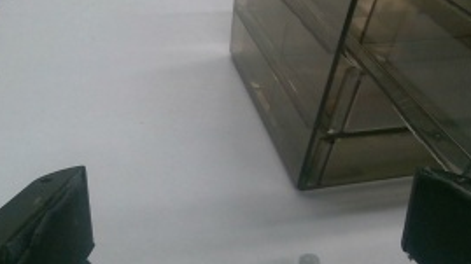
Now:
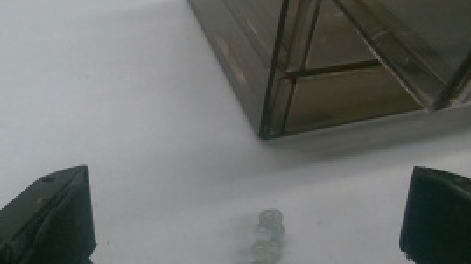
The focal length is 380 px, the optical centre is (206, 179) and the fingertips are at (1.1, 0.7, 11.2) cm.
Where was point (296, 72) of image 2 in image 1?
[336, 134]
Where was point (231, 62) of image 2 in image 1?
[272, 117]
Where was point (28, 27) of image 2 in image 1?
[91, 76]
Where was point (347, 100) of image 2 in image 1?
[378, 159]
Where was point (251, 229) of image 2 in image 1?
out of view
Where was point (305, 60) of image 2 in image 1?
[344, 124]
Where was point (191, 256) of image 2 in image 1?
out of view
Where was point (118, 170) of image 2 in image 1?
[169, 209]
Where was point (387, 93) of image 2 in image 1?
[415, 155]
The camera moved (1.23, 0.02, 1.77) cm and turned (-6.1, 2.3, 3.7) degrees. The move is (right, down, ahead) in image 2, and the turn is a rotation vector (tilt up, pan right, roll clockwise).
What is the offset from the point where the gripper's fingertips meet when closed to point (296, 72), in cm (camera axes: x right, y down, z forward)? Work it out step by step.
Same point in image 1: (336, 134)
Lens distortion: small
Corrected for the turn = (336, 134) rotated by (6.1, -2.3, -3.7) degrees = (317, 85)
Shift in x = 317 - 296 = 21 px
Pixels from centre = 317 - 206 = 111 px
Depth = (focal length · move right - pixels from centre · move ahead) / shift = (380 · 1.23 - 111 · 1.77) / 21 = (467.4 - 196.47) / 21 = 270.93 / 21 = 12.9 cm
Right of the camera = (x - centre x) · depth / focal length = (296 - 206) · 12.9 / 380 = 3.1 cm
Down from the camera = (y - centre y) · depth / focal length = (72 - 179) · 12.9 / 380 = -3.6 cm
From the fingertips = (right, down, depth) - fingertips = (3.1, -3.6, 12.9) - (1.1, 0.7, 11.2) = (2.0, -4.3, 1.7) cm
Would the fingertips close on that exact spot? no
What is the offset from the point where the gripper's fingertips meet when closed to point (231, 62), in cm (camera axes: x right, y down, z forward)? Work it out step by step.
Same point in image 1: (272, 117)
Lens distortion: small
Corrected for the turn = (272, 117) rotated by (6.1, -2.3, -3.7) degrees = (252, 71)
Shift in x = 252 - 231 = 21 px
Pixels from centre = 252 - 206 = 46 px
Depth = (focal length · move right - pixels from centre · move ahead) / shift = (380 · 1.23 - 46 · 1.77) / 21 = (467.4 - 81.42) / 21 = 385.98 / 21 = 18.4 cm
Right of the camera = (x - centre x) · depth / focal length = (231 - 206) · 18.4 / 380 = 1.2 cm
Down from the camera = (y - centre y) · depth / focal length = (62 - 179) · 18.4 / 380 = -5.7 cm
From the fingertips = (right, down, depth) - fingertips = (1.2, -5.7, 18.4) - (1.1, 0.7, 11.2) = (0.1, -6.4, 7.2) cm
Would the fingertips close on that exact spot? no
